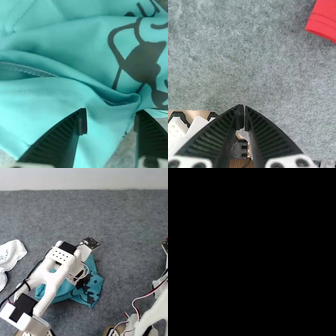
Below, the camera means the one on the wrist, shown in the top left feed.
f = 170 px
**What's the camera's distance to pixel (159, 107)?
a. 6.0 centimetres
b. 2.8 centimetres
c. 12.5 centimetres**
c.

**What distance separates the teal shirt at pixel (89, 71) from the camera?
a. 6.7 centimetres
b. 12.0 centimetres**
b.

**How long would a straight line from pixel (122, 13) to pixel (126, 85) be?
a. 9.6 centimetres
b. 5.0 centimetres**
b.

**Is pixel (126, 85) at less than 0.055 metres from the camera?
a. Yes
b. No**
b.

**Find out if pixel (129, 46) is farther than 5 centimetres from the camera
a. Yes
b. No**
a.

